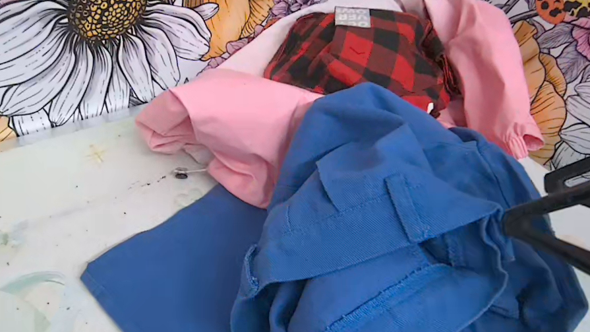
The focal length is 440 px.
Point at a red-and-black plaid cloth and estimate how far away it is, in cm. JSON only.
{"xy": [329, 57], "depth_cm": 60.1}
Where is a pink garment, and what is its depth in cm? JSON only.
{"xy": [474, 30], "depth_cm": 64.6}
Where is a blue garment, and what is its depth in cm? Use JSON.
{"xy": [360, 299], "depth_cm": 33.7}
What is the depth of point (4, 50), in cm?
50.6
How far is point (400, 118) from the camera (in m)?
0.422
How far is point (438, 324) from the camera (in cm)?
33.5
